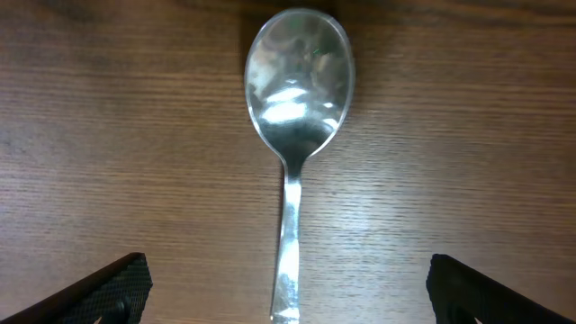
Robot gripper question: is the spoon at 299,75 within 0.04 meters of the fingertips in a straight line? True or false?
False.

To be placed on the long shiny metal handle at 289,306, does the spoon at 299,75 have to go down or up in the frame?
Down.

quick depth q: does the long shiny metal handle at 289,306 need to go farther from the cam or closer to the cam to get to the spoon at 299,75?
Closer.

